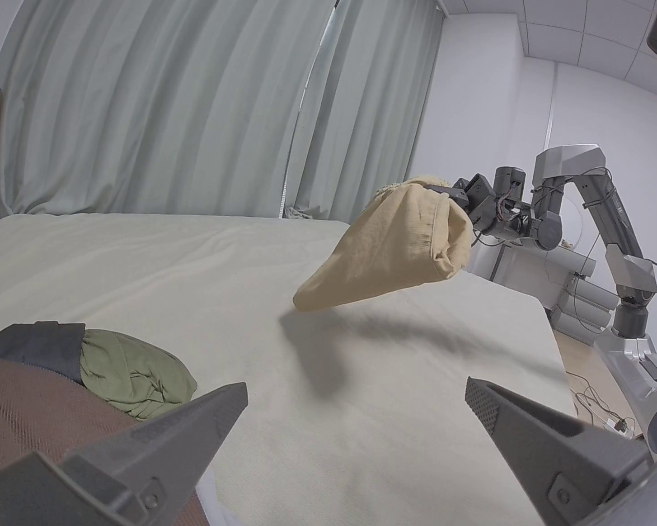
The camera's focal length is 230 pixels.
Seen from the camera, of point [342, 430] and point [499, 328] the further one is point [499, 328].
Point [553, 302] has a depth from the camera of 186 cm.
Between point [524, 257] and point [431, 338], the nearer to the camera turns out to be point [431, 338].
